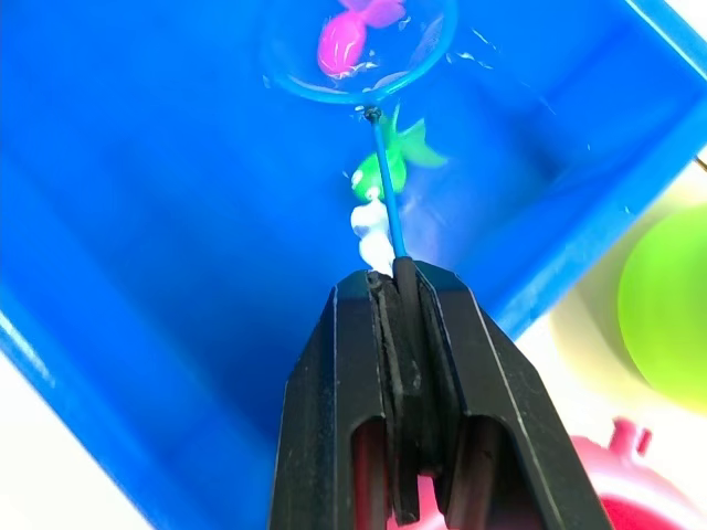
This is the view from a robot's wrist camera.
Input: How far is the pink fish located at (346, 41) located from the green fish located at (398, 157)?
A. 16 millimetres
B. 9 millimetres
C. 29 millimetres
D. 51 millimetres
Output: D
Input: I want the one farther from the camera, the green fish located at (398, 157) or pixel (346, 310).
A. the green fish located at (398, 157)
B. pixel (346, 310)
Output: A
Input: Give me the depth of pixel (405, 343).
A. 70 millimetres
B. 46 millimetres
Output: A
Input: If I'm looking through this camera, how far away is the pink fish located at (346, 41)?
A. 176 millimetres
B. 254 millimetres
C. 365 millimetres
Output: A
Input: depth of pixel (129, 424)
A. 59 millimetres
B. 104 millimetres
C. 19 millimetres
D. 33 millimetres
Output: B
